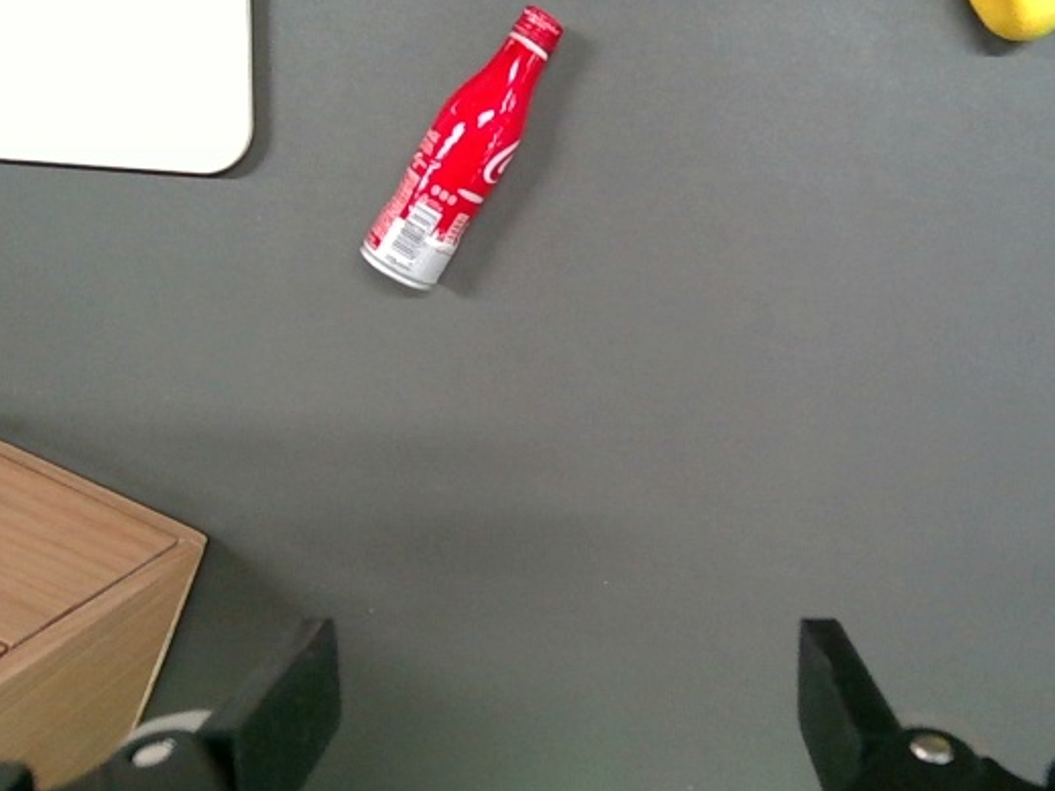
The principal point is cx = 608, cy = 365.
where is the coke bottle relative to the camera? answer as x, y, z in millimeters, using x forward, y left, z up.
[478, 89, 131]
